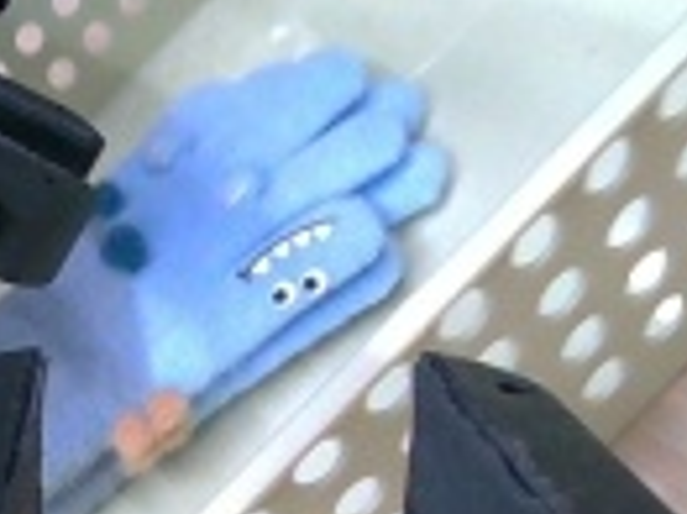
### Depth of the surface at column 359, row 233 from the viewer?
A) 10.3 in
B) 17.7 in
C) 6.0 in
A

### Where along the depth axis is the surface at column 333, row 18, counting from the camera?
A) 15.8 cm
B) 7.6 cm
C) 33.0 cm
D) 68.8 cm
C

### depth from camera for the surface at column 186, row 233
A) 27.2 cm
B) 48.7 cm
A

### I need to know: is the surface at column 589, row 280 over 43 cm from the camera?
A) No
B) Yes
A

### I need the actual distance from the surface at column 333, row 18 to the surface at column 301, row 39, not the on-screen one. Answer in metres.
0.010 m

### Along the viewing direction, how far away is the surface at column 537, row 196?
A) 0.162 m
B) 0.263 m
A

